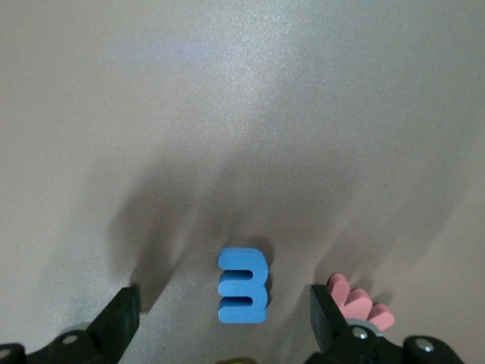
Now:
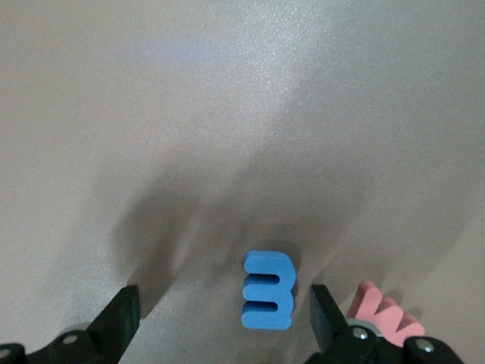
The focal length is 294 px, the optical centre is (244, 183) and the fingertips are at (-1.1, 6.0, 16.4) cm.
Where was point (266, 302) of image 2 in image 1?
[241, 297]
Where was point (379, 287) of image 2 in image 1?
[348, 279]
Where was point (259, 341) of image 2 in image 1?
[237, 335]
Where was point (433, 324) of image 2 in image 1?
[402, 312]
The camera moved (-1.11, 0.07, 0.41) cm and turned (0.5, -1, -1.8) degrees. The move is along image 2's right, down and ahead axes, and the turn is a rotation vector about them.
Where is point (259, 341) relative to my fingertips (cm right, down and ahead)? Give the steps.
Match in image 1: (237, 335)
Lens distortion: small
Without the rotation = (237, 335) rotated by (-0.5, 1, 1.8) degrees = (237, 338)
Parallax in x = 237 − 259 = -22 px
Pixels from centre = 237 − 244 = -7 px
Depth = (focal length × move right − pixels from centre × move ahead) ÷ parallax = (294 × (-1.11) − (-7) × 0.41) ÷ (-22) = (-326.34 − (-2.87)) ÷ (-22) = -323.47 ÷ (-22) = 14.7 cm
Right of the camera = (x − centre x) × depth ÷ focal length = (259 − 244) × 14.7 ÷ 294 = 0.8 cm
Down from the camera = (y − centre y) × depth ÷ focal length = (341 − 183) × 14.7 ÷ 294 = 7.9 cm
From the fingertips = (right, down, depth) − fingertips = (0.8, 7.9, 14.7) − (-1.1, 6.0, 16.4) = (1.9, 1.9, -1.7) cm
If I closed now, would that point be between the fingertips? no
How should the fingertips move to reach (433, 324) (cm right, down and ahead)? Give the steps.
Match in image 1: (402, 312)
Lens distortion: small
Without the rotation = (402, 312) rotated by (-0.5, 1, 1.8) degrees = (405, 321)
Parallax in x = 405 − 433 = -28 px
Pixels from centre = 405 − 244 = 161 px
Depth = (focal length × move right − pixels from centre × move ahead) ÷ parallax = (294 × (-1.11) − 161 × 0.41) ÷ (-28) = (-326.34 − 66.01) ÷ (-28) = -392.35 ÷ (-28) = 14.0 cm
Right of the camera = (x − centre x) × depth ÷ focal length = (433 − 244) × 14.0 ÷ 294 = 9.0 cm
Down from the camera = (y − centre y) × depth ÷ focal length = (324 − 183) × 14.0 ÷ 294 = 6.7 cm
From the fingertips = (right, down, depth) − fingertips = (9.0, 6.7, 14.0) − (-1.1, 6.0, 16.4) = (10.1, 0.7, -2.4) cm
If I closed now, would that point be between the fingertips? no
